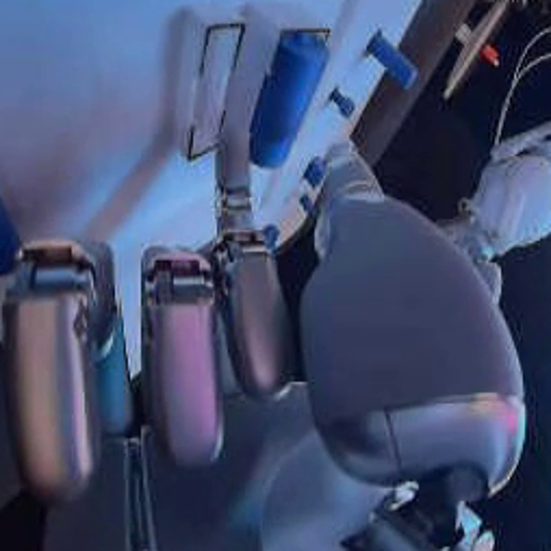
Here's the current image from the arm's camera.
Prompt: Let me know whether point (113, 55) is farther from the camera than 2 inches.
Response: yes

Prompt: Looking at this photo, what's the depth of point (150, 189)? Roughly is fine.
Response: 6 inches

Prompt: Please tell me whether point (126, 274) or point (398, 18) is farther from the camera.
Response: point (398, 18)

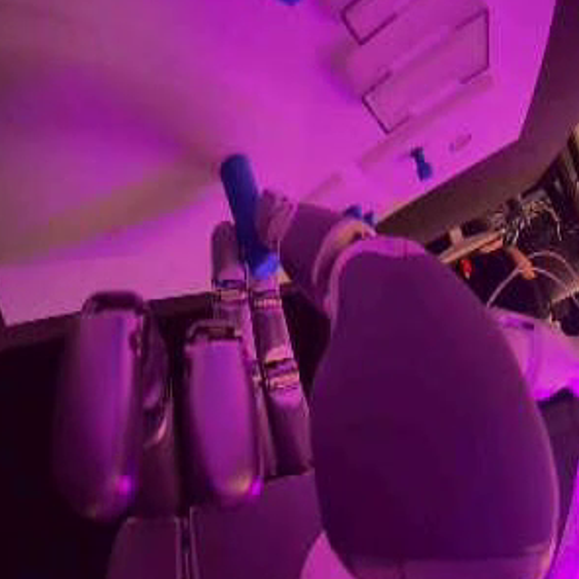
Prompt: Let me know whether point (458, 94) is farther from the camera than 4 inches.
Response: yes

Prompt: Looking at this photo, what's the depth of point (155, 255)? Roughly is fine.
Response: 8 inches

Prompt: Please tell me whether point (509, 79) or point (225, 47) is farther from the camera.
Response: point (509, 79)

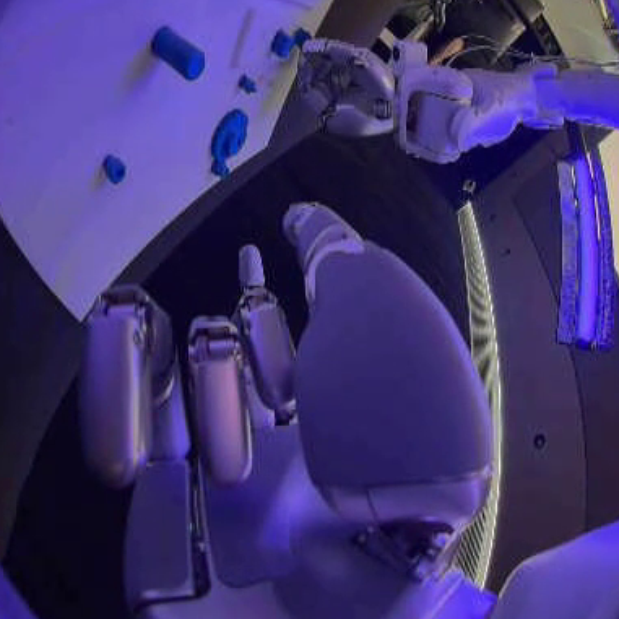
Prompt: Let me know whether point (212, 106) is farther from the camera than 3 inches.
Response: yes

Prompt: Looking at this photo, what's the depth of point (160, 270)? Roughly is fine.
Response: 12 inches

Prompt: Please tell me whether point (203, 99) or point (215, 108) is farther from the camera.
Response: point (215, 108)

